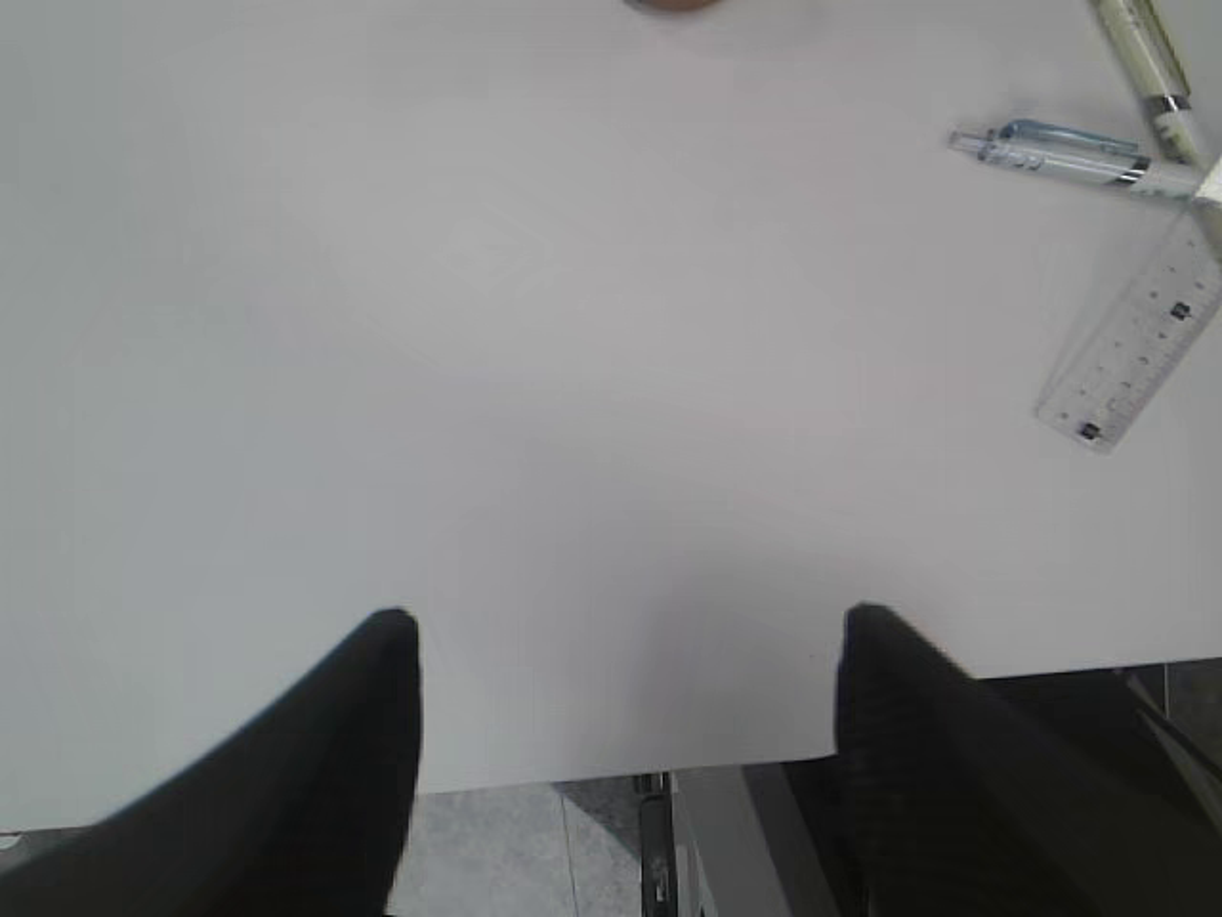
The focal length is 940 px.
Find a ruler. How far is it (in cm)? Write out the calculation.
Location: (1093, 402)
Edge pixels: (1110, 310), (1179, 363)
Span in pixels = √((1179 − 1110)² + (363 − 310)²) = 87 px
Real span ≈ 3.0 cm
Distance = focal length × real span / span in pixels = 940 × 3.0 / 87 = 32.4 cm
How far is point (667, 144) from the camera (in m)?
0.336
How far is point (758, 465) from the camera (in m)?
0.345
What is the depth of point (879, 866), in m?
0.105
